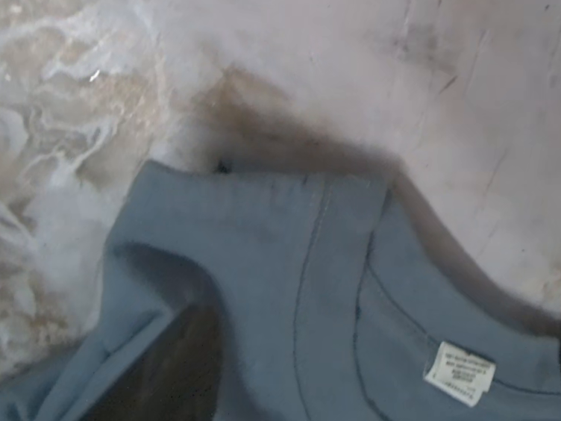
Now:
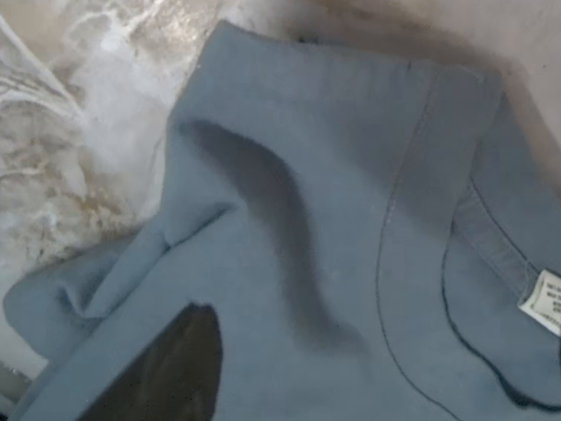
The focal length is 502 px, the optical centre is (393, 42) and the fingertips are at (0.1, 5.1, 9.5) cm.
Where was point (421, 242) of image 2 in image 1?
[331, 327]
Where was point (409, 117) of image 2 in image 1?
[307, 223]
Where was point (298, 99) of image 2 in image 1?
[212, 219]
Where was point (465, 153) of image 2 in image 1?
[360, 247]
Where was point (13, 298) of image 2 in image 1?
out of view
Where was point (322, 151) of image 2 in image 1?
[236, 258]
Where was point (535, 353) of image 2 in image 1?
[445, 420]
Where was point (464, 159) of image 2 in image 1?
[359, 252]
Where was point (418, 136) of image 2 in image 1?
[316, 238]
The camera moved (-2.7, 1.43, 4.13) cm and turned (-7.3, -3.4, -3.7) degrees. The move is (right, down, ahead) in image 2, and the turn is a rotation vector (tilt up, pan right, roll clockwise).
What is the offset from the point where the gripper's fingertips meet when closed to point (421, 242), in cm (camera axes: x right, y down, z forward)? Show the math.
Match in image 1: (331, 327)
Lens distortion: small
Without the rotation = (331, 327) rotated by (7.3, 3.4, 3.7) degrees = (349, 243)
Shift in x = 349 − 421 = -72 px
Pixels from centre = 349 − 393 = -44 px
Depth = (focal length × move right − pixels from centre × move ahead) ÷ shift = (502 × (-2.7) − (-44) × 4.13) ÷ (-72) = (-1355.4 − (-181.72)) ÷ (-72) = -1173.68 ÷ (-72) = 16.3 cm
Right of the camera ≈ 0.9 cm
Down from the camera ≈ 6.1 cm
From the fingertips = (right, down, depth) − fingertips = (0.9, 6.1, 16.3) − (0.1, 5.1, 9.5) = (0.8, 1.0, 6.8) cm
Is that point where the fingertips would close? no
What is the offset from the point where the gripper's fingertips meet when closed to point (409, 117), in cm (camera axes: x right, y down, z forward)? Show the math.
Match in image 1: (307, 223)
Lens distortion: small
Without the rotation = (307, 223) rotated by (7.3, 3.4, 3.7) degrees = (331, 148)
Shift in x = 331 − 409 = -78 px
Pixels from centre = 331 − 393 = -62 px
Depth = (focal length × move right − pixels from centre × move ahead) ÷ shift = (502 × (-2.7) − (-62) × 4.13) ÷ (-78) = (-1355.4 − (-256.06)) ÷ (-78) = -1099.34 ÷ (-78) = 14.1 cm
Right of the camera = (x − centre x) × depth ÷ focal length = (409 − 393) × 14.1 ÷ 502 = 0.4 cm
Down from the camera = (y − centre y) × depth ÷ focal length = (117 − 42) × 14.1 ÷ 502 = 2.1 cm
From the fingertips = (right, down, depth) − fingertips = (0.4, 2.1, 14.1) − (0.1, 5.1, 9.5) = (0.3, -3.0, 4.6) cm
Is that point where the fingertips would close? no
